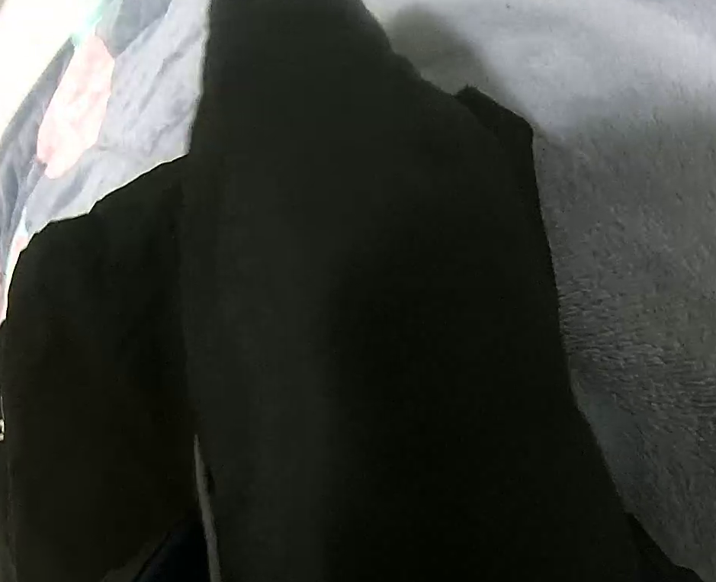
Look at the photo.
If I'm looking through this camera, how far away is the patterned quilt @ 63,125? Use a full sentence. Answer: From the viewpoint of this photo, the patterned quilt @ 63,125 is 0.462 m away.
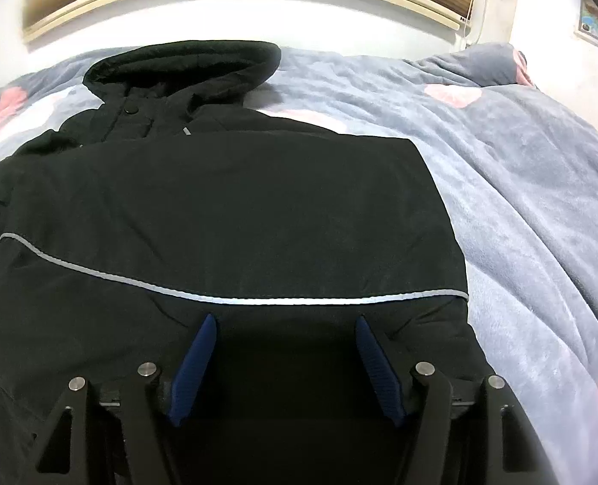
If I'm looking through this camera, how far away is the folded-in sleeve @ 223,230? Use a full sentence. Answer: From the viewpoint of this photo, the folded-in sleeve @ 223,230 is 0.115 m away.
